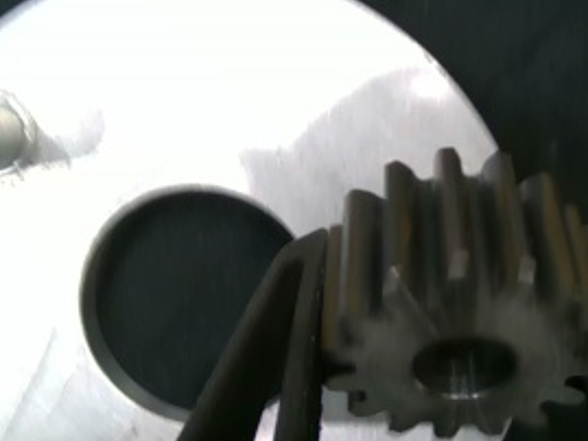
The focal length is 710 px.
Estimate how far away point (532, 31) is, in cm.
14.0
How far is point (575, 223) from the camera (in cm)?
10.3
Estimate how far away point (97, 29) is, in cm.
13.9
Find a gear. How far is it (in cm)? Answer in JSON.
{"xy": [466, 322], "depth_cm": 9.3}
